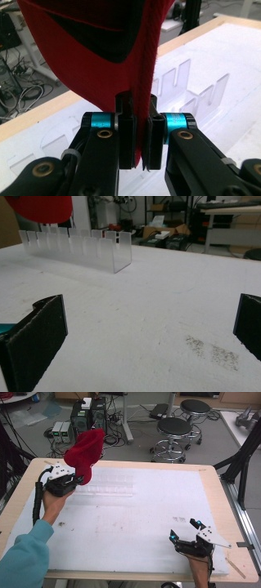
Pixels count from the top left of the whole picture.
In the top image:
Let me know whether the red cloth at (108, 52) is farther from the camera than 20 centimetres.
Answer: No.
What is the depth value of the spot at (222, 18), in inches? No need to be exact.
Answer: It's roughly 25 inches from the lens.
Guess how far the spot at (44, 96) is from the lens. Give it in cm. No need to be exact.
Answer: Roughly 142 centimetres.
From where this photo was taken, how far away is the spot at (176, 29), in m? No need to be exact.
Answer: Around 2.09 metres.
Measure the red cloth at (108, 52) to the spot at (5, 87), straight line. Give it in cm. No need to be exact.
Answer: I'd say 159 centimetres.
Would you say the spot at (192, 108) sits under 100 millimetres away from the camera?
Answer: No.
